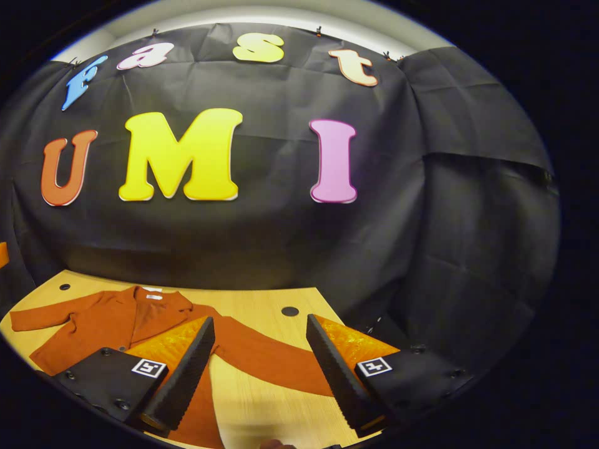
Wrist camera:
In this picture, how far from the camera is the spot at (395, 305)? 71.1 centimeters
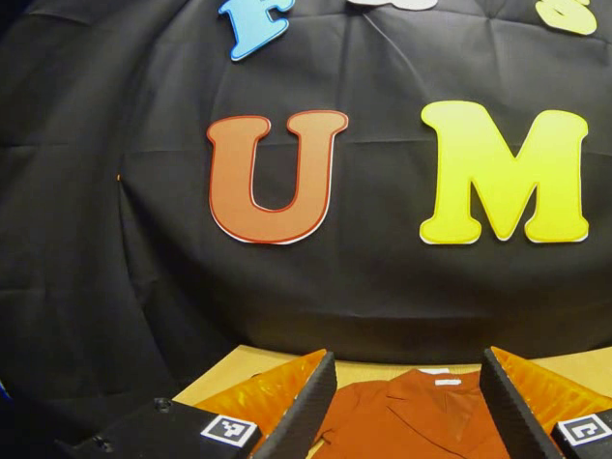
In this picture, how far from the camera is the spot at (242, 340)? 81.6 centimeters
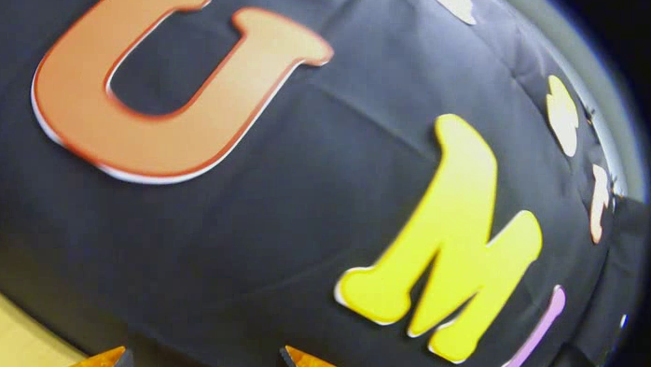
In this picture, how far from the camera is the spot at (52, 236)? 22.1 centimeters
